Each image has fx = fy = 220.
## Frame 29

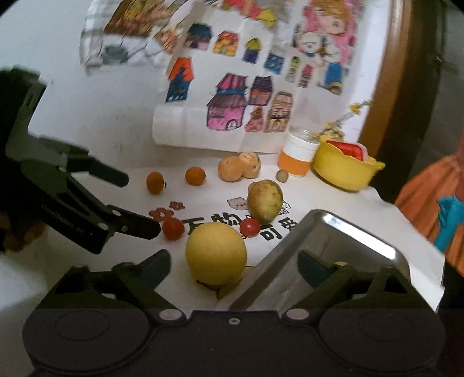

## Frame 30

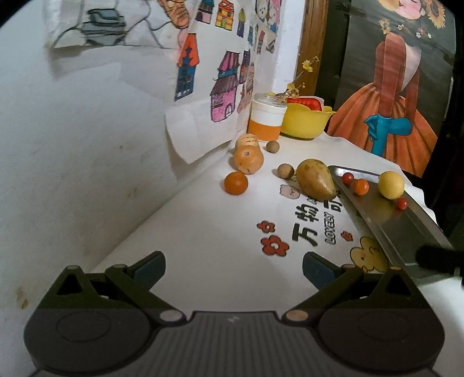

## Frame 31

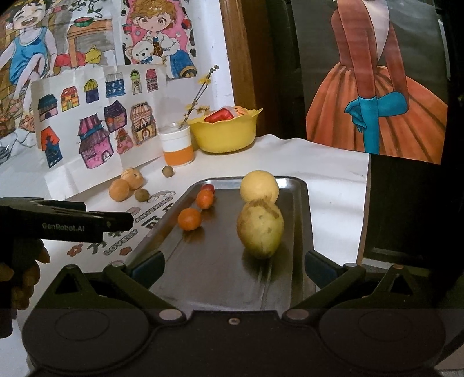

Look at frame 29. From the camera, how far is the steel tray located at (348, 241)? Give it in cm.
The z-distance from the camera to the steel tray located at (348, 241) is 31.8 centimeters.
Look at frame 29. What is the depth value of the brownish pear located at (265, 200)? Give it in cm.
The z-distance from the camera to the brownish pear located at (265, 200) is 29.1 centimeters.
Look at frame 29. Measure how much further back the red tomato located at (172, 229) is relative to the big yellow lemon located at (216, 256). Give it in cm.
The difference in camera distance, the red tomato located at (172, 229) minus the big yellow lemon located at (216, 256), is 5.3 centimeters.
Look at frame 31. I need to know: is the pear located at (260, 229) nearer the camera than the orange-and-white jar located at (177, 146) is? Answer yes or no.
Yes
